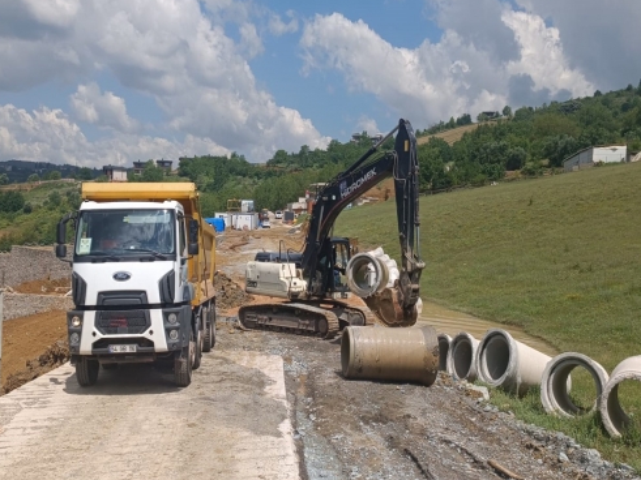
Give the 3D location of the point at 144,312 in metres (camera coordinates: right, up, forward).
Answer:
(-2.81, -1.16, 11.63)

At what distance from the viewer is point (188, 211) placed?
47.0ft

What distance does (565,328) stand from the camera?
24.2 metres

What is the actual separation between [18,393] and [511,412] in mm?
8145

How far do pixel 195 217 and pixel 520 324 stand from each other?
15514 millimetres

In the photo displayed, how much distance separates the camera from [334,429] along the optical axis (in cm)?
1062

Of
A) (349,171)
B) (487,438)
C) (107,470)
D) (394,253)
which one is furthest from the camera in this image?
(394,253)

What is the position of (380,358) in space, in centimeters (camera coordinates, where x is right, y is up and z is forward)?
(112, -220, 1366)

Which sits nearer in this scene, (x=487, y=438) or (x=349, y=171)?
(x=487, y=438)

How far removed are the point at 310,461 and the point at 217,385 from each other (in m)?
4.25

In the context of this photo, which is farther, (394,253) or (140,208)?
(394,253)

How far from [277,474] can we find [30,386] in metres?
6.32

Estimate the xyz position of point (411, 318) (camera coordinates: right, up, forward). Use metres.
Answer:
(2.06, -1.78, 16.56)

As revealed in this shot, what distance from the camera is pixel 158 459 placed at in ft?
28.1

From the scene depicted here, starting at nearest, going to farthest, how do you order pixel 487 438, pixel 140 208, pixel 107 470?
pixel 107 470 < pixel 487 438 < pixel 140 208

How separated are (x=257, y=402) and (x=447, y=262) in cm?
3236

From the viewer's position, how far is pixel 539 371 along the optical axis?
1410 centimetres

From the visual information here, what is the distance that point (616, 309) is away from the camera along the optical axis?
24.8 m

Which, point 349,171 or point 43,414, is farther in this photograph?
point 349,171

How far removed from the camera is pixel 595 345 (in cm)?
2157

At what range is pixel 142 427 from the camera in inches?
392

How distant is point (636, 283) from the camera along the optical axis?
27214mm

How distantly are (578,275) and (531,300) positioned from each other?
3489 millimetres
